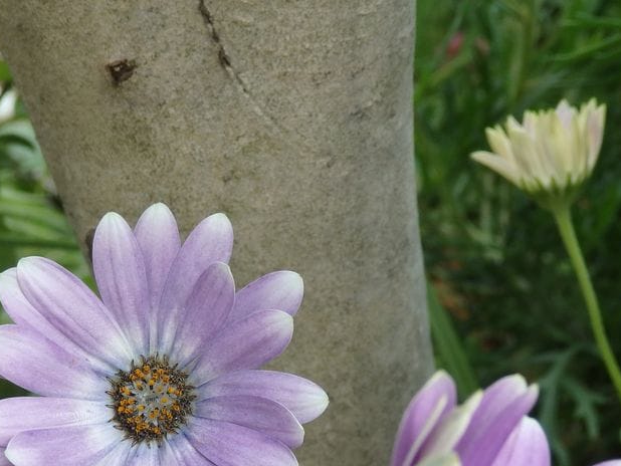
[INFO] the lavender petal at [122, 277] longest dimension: 2.3 centimeters
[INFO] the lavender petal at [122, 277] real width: 0.8 centimeters
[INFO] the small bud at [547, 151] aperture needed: 2.6 centimeters
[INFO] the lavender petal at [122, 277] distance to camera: 29.7 centimeters
